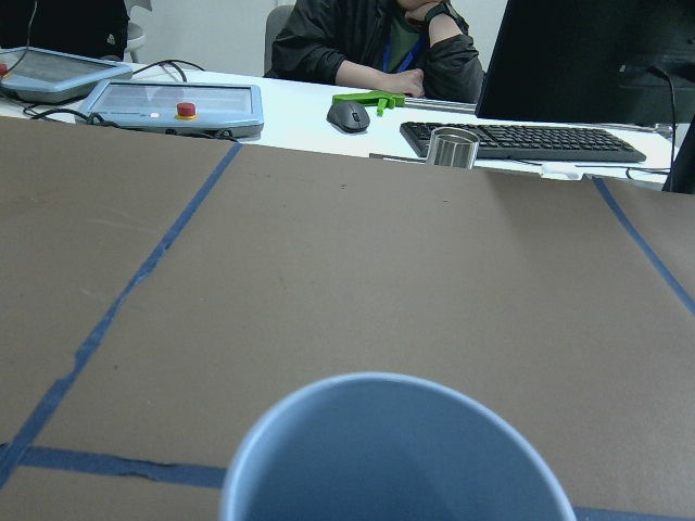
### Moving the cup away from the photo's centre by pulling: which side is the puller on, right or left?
right

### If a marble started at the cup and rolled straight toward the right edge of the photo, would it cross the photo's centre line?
no

